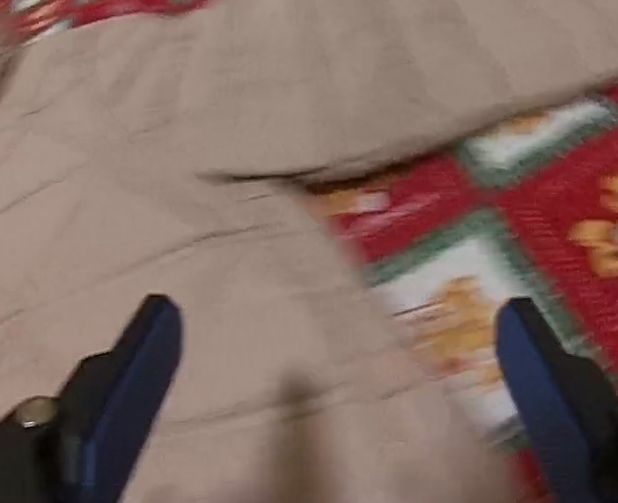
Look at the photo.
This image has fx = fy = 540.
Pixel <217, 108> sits 25.4 cm from the camera.
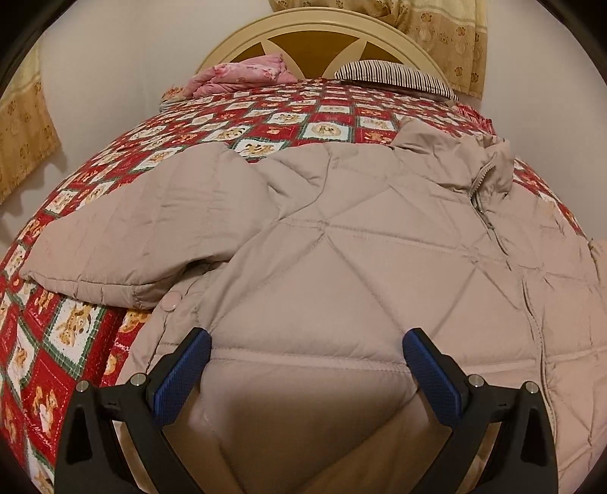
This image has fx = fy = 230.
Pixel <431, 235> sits 14.8 cm from the camera.
